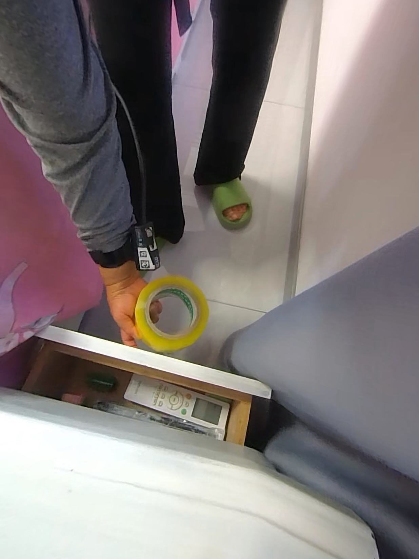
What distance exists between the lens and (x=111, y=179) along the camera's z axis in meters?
0.307

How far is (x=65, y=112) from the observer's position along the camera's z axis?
0.219 meters

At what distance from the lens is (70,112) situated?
0.223 m

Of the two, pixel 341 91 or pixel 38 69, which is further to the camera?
pixel 341 91

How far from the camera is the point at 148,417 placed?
0.437m

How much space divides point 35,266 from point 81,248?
3.61 inches

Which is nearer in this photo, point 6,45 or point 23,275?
point 6,45

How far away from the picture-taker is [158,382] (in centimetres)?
47.3

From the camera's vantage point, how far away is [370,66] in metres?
0.470

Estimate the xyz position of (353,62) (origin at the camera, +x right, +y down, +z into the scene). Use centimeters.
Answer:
(32.4, -48.7, 56.1)

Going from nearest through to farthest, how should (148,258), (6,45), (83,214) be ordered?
(6,45) < (83,214) < (148,258)

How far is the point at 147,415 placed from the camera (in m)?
0.439

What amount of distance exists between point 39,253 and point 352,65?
760mm

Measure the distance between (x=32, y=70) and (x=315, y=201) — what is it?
0.577 meters

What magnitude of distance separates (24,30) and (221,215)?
57.2cm

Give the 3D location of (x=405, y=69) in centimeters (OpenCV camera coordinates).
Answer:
(29.3, -31.4, 37.3)

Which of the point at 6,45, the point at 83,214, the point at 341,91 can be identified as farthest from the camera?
the point at 341,91

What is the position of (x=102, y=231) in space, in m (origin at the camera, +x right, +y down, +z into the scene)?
(-0.141, -0.063, 0.330)

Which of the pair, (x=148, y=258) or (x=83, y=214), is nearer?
(x=83, y=214)

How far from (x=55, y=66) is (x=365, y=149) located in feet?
1.527

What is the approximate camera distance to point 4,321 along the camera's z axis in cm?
32.8

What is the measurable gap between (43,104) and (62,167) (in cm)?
7.3

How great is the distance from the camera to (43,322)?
0.367m
